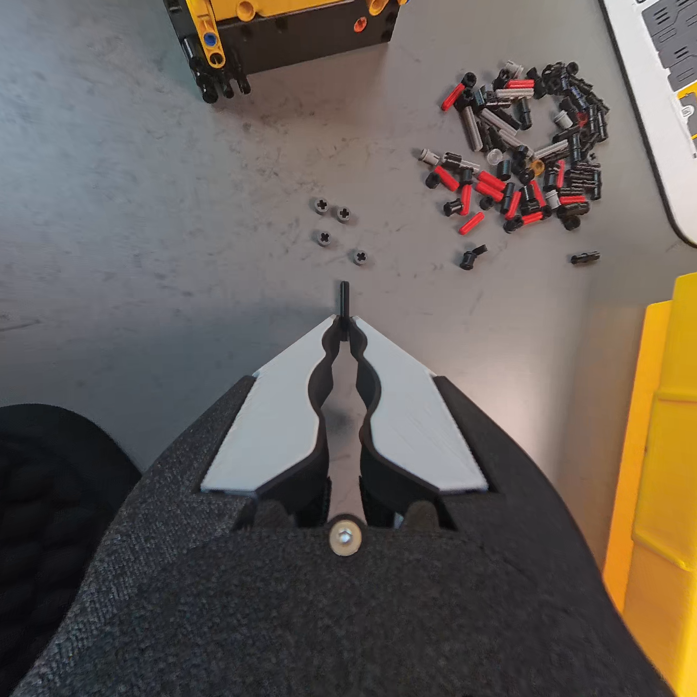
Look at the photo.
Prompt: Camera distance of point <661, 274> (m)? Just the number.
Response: 0.187

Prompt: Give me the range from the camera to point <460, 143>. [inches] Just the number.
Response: 6.5

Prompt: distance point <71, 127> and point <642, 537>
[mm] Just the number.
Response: 340

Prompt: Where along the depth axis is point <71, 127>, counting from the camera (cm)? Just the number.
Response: 13.5

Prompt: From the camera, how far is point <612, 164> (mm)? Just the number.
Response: 181

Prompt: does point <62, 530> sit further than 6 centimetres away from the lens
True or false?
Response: true

